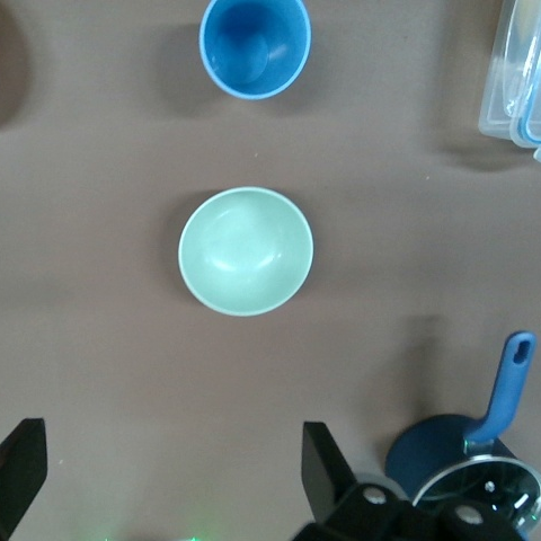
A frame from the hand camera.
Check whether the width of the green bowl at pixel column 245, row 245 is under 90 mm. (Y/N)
N
